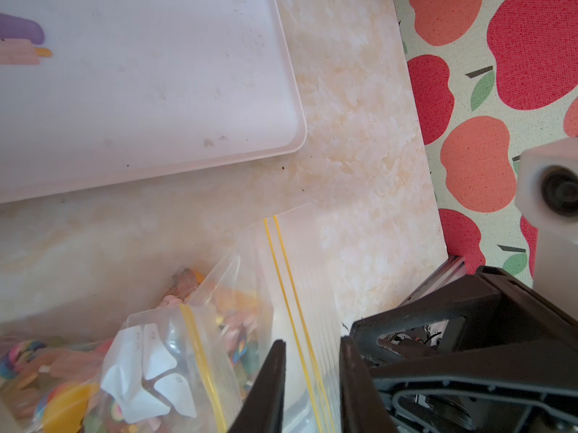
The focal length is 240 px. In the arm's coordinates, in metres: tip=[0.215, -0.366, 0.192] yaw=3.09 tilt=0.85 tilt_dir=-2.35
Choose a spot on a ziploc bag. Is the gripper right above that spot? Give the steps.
Ziploc bag: pixel (169, 385)
Where the gripper would land: (197, 287)
Offset right in the picture ≈ -0.036 m
Offset up in the picture ≈ -0.033 m
Picture right, in the arm's axes = (cos(yaw), sin(yaw)) = (cos(3.09), sin(3.09)) = (-0.999, 0.052)
Picture up, in the arm's axes = (-sin(yaw), cos(yaw)) = (-0.052, -0.999)
Move = offset right × picture right + offset up × picture up = -0.036 × (-0.999, 0.052) + (-0.033) × (-0.052, -0.999) = (0.038, 0.031) m
Target = tip + move = (0.215, -0.366) + (0.038, 0.031) = (0.253, -0.335) m
Distance to move = √(0.038² + 0.031²) = 0.049 m
Lined up (within 0.02 m)? 0.049 ≥ 0.02, so no
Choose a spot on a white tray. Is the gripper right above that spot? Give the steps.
White tray: pixel (164, 91)
Where the gripper would land: (197, 287)
Offset right in the picture ≈ -0.039 m
Offset up in the picture ≈ 0.174 m
Picture right, in the arm's axes = (cos(yaw), sin(yaw)) = (cos(3.09), sin(3.09)) = (-0.999, 0.052)
Picture up, in the arm's axes = (-sin(yaw), cos(yaw)) = (-0.052, -0.999)
Move = offset right × picture right + offset up × picture up = -0.039 × (-0.999, 0.052) + 0.174 × (-0.052, -0.999) = (0.030, -0.176) m
Target = tip + move = (0.215, -0.366) + (0.030, -0.176) = (0.245, -0.542) m
Distance to move = √(0.030² + (-0.176)²) = 0.179 m
Lined up (within 0.02 m)? 0.179 ≥ 0.02, so no
